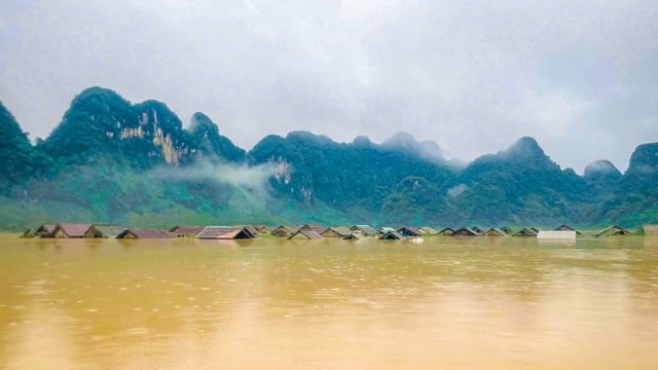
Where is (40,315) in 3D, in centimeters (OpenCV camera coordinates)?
(-493, 222, 875)

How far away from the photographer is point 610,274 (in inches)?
602

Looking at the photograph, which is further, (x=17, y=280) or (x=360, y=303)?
(x=17, y=280)

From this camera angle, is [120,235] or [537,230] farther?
[537,230]

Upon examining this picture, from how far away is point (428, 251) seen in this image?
29.3 m

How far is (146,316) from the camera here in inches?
341

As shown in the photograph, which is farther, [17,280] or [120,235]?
[120,235]

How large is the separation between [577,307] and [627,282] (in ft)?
17.0

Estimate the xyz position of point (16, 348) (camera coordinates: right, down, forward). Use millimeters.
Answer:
(-3904, 2052, 6410)

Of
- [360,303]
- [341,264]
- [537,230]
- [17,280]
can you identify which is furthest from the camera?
[537,230]

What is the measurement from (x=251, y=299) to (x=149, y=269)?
26.2 feet

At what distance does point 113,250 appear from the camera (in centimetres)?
2861

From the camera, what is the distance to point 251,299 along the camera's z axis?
34.4 feet

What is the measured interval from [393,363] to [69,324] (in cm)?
521

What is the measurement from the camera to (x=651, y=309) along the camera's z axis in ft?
30.3

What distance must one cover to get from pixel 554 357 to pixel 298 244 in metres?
33.5

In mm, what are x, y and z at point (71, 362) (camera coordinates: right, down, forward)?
(-2904, 2000, 5777)

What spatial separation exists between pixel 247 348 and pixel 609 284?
34.3 ft

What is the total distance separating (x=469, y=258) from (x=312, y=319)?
16287mm

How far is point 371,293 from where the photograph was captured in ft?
37.3

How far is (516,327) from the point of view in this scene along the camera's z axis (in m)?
7.66

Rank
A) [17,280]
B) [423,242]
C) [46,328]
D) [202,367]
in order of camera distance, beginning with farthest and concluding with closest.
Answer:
1. [423,242]
2. [17,280]
3. [46,328]
4. [202,367]

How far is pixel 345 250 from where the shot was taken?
30594mm
